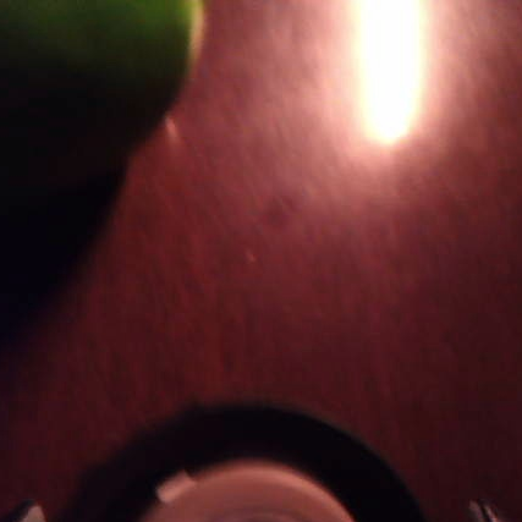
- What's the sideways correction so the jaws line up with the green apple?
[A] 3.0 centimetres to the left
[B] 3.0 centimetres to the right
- [A]
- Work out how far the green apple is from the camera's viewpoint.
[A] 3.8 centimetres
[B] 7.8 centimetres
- [B]
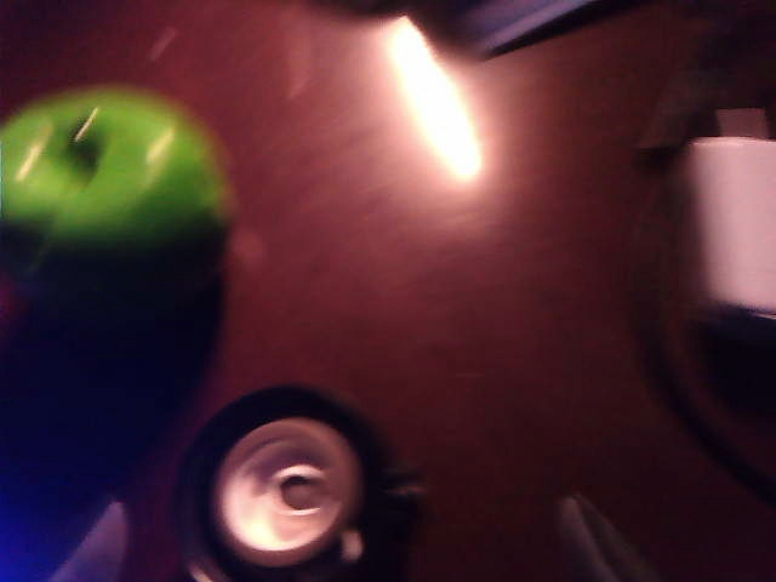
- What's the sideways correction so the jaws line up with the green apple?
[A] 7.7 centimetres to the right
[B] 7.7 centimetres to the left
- [B]
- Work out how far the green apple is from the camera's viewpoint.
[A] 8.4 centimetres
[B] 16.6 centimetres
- [B]
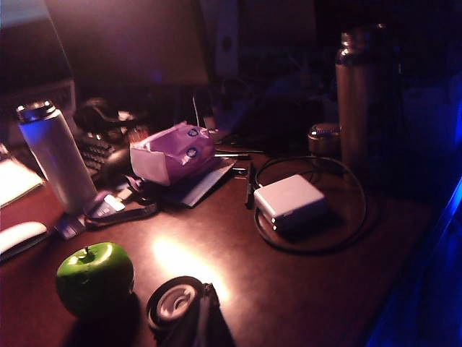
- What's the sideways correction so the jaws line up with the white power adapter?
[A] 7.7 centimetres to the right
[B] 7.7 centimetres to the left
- [A]
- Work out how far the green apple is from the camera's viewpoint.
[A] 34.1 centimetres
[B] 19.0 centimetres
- [A]
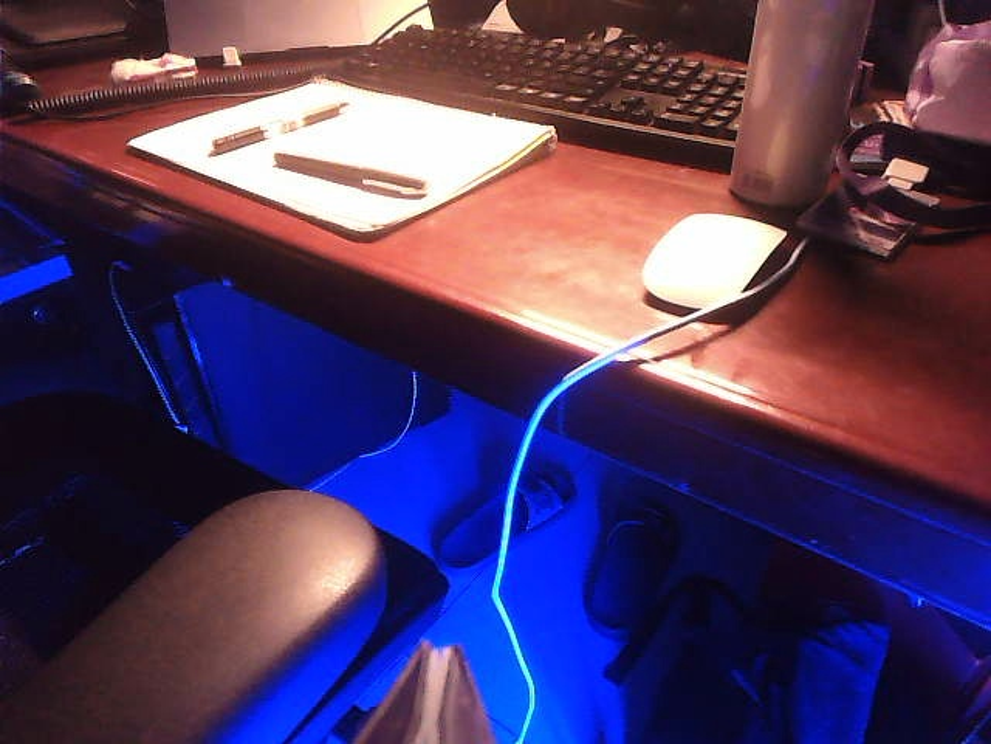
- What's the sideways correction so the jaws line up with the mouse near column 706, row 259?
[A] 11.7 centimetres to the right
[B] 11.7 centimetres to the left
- [A]
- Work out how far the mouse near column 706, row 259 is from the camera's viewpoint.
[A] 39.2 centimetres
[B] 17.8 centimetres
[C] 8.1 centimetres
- [A]
